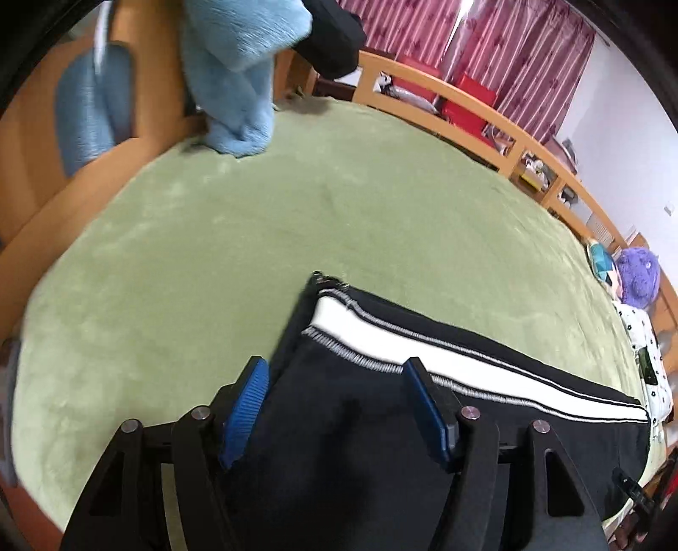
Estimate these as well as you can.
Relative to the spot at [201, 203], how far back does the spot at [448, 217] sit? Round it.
Just about 0.16 metres.
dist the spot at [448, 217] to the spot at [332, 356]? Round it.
~0.38 metres
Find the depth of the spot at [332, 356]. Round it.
Its depth is about 0.17 metres.
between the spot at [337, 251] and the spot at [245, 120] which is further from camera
I'd go with the spot at [245, 120].
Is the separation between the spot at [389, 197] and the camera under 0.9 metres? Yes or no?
yes
